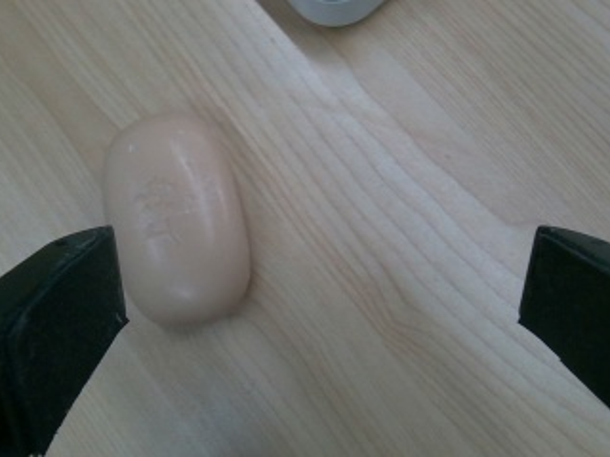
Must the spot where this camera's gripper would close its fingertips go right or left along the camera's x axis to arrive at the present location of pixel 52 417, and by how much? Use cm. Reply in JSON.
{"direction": "left", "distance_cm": 4.6}

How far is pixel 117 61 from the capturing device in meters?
0.200

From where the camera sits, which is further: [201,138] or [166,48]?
[166,48]

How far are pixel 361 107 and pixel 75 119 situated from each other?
0.456 feet

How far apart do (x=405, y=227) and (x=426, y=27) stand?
9.0 centimetres

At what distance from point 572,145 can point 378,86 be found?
0.277 feet

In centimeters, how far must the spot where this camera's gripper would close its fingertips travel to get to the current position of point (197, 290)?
7.3

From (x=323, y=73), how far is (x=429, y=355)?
0.432 feet

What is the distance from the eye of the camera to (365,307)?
177 millimetres

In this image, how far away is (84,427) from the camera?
0.187 m

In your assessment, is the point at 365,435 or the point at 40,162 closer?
the point at 365,435

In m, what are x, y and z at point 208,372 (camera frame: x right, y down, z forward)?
(-0.043, 0.064, 0.182)

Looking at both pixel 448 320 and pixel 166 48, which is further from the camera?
pixel 166 48

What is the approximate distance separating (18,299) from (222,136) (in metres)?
0.141

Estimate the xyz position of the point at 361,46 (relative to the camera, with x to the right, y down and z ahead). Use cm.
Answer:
(2.5, -8.2, 18.7)

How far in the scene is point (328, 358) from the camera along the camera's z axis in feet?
0.581

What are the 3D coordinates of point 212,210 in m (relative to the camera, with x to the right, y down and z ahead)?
(-0.037, -0.007, 0.167)

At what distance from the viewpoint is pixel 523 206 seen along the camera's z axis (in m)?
0.173

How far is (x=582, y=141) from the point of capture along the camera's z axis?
172 mm

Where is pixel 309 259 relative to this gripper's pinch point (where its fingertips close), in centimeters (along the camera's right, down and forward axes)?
(-0.5, 0.5, 6.9)

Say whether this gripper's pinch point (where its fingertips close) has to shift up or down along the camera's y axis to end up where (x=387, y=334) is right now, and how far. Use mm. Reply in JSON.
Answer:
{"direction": "down", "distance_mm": 36}

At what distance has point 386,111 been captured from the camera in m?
0.183

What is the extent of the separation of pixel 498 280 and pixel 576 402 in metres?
0.055

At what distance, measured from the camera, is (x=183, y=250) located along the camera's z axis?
163 mm

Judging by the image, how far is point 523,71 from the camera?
0.582 ft
